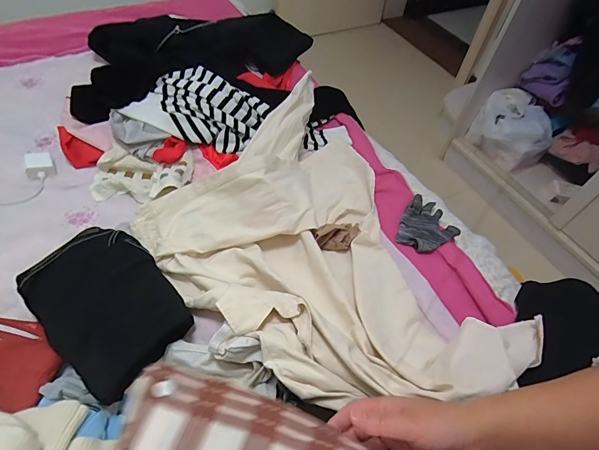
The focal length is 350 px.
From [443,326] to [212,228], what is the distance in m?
0.46

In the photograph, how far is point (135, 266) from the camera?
60.6 centimetres

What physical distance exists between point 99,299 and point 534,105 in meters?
1.72

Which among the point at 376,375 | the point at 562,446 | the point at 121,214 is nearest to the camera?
the point at 562,446

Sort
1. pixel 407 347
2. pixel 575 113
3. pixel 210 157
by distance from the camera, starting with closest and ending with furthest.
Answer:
1. pixel 407 347
2. pixel 210 157
3. pixel 575 113

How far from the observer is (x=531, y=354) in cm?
50.9

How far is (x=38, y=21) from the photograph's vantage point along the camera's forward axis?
1149mm

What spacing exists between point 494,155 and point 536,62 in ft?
1.44

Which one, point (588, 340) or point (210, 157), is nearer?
point (588, 340)

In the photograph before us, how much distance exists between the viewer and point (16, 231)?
0.70m

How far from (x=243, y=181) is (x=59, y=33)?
0.95 m

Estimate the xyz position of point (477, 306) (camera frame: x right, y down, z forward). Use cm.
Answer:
(33.1, 15.1, 64.2)

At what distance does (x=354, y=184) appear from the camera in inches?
32.55

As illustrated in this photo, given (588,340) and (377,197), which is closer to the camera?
(588,340)

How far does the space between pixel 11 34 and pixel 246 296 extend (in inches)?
47.07

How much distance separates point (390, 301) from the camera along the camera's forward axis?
0.64 m

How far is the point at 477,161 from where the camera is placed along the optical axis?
151.8 cm

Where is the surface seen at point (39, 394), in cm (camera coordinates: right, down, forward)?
(-35.4, 23.1, 50.5)

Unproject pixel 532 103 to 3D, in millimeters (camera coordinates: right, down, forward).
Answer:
(1005, -521, 1472)

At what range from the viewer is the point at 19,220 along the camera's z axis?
718 mm

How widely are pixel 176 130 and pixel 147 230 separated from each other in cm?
25.9

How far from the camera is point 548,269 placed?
4.347ft
